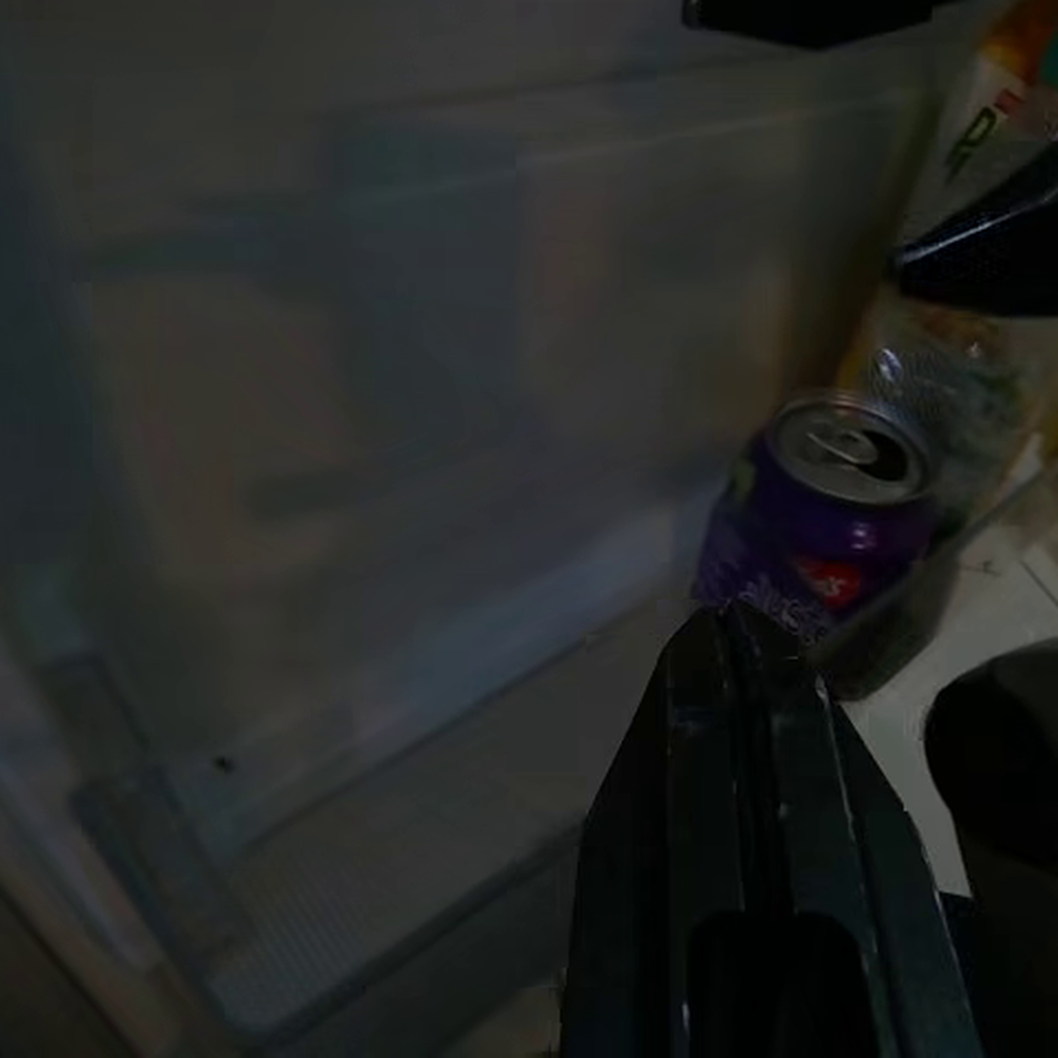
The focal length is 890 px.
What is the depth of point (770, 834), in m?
0.073
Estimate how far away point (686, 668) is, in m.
0.090
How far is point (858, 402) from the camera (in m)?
0.266
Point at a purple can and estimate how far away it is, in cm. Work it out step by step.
Pixel: (825, 512)
Edge pixels: (733, 474), (916, 560)
Span in pixels = √((916 - 733)² + (560 - 474)²) = 202 px
Physical span ≈ 5.9 cm
Depth = focal length · physical span / span in pixels = 890 · 5.9 / 202 = 26.0 cm
